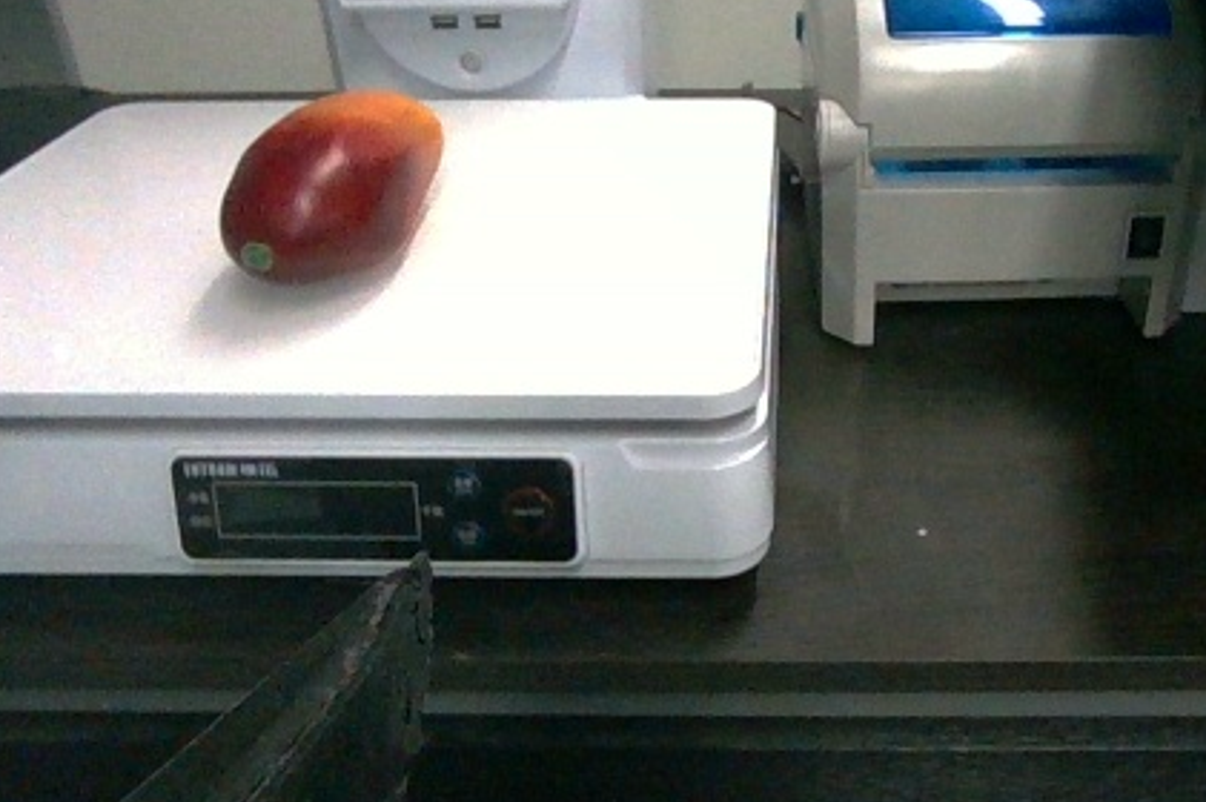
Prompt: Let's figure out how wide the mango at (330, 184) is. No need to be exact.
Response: 3 in

